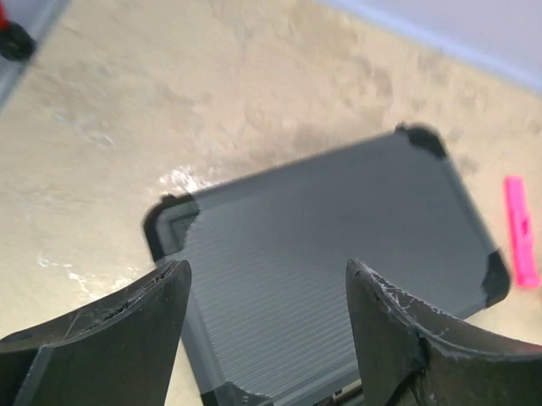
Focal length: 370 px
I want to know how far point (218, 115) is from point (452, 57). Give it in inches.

They're about 15.8 in apart.

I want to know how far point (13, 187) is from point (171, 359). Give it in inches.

They're about 14.4 in apart.

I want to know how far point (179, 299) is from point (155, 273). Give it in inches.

They're about 0.6 in apart.

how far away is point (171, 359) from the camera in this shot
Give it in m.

Roughly 0.122 m from the viewpoint.

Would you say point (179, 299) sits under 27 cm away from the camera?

Yes

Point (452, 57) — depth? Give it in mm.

Looks like 580 mm.

